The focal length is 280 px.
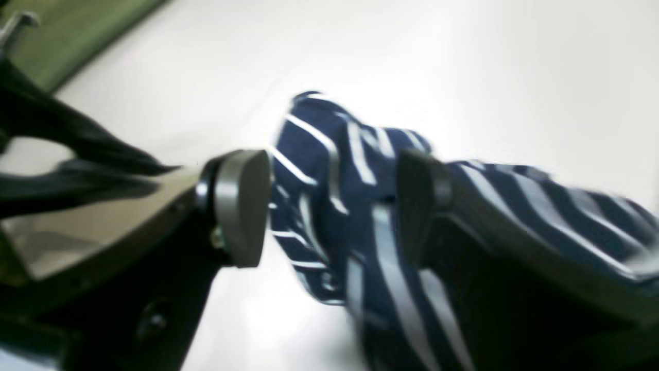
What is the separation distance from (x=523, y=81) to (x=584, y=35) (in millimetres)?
79

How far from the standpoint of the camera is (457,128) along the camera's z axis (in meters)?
0.305

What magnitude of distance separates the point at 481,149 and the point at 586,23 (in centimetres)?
18.0

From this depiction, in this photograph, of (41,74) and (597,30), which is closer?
(597,30)

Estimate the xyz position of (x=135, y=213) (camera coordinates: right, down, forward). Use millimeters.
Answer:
(-229, 32, 330)

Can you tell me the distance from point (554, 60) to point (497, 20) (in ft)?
0.250

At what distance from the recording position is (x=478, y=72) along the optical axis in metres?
0.315

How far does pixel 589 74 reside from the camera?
28.7cm

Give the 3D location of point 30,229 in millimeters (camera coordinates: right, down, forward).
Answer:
(-368, 54, 340)

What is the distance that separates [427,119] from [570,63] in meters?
0.158

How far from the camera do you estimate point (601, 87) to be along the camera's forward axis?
0.282 meters

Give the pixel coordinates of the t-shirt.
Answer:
(319, 170)

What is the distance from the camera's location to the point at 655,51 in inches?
10.83

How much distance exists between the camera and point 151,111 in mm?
379

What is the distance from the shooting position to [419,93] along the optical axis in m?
0.323

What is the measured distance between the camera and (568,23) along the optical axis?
302 mm
